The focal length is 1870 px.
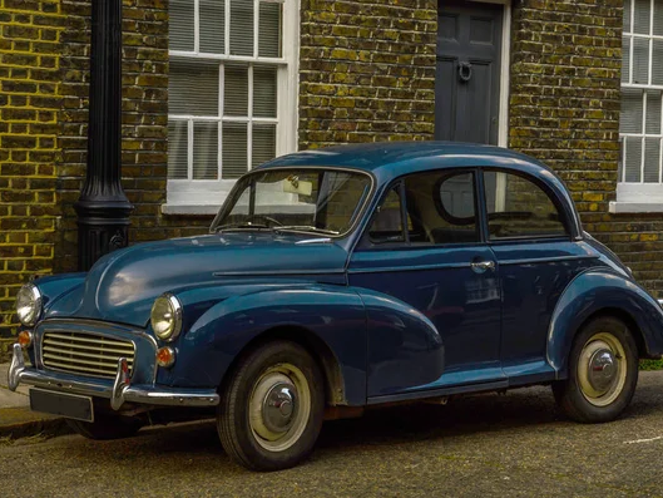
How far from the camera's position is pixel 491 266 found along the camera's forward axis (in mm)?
10681

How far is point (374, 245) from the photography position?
33.2 ft

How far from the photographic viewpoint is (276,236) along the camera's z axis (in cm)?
1019

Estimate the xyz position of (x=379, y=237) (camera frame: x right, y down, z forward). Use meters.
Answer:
(0.26, -0.06, 10.17)

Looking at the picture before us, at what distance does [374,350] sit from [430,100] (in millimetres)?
7567

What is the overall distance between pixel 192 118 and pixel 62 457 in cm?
569

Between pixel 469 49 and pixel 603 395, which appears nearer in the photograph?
pixel 603 395

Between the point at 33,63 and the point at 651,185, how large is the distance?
813 cm

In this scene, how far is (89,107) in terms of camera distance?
1251 cm

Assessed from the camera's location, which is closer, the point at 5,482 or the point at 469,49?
the point at 5,482

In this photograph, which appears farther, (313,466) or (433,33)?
(433,33)

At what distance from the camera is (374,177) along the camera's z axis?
33.7 ft

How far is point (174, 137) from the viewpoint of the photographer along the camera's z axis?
15107 millimetres

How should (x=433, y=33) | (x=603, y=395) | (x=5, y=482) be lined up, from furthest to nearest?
(x=433, y=33) → (x=603, y=395) → (x=5, y=482)

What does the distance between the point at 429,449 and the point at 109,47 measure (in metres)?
3.81

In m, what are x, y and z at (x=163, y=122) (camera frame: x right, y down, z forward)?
(-1.32, -0.99, 14.69)

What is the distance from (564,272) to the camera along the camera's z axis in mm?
11166

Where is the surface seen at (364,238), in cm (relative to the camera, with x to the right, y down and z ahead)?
(18, -5, 1006)

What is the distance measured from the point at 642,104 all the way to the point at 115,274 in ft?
36.3

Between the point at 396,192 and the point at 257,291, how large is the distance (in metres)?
1.43

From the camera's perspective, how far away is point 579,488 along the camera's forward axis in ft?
29.2

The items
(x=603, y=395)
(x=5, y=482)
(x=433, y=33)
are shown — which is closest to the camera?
(x=5, y=482)

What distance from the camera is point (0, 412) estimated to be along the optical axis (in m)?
10.9
